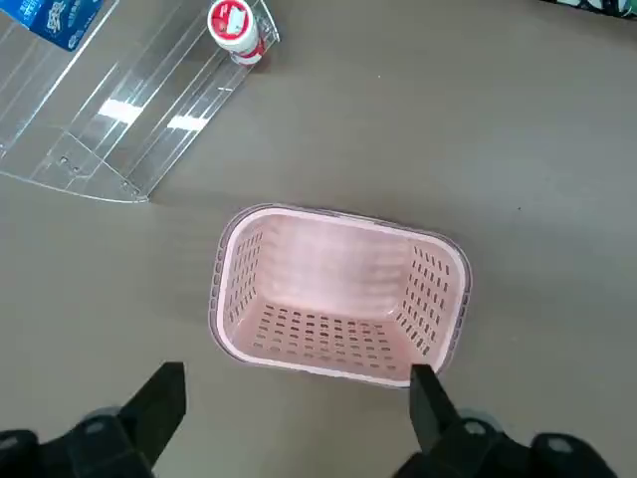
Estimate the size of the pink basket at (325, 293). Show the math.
Real size ≈ 29.6 cm
Opposite edges: (214, 275), (463, 315)
Apparent size = sqrt((463 - 214)^2 + (315 - 275)^2) = 252 px
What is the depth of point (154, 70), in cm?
56.1
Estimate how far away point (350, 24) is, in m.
0.56
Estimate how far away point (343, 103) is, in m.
0.58
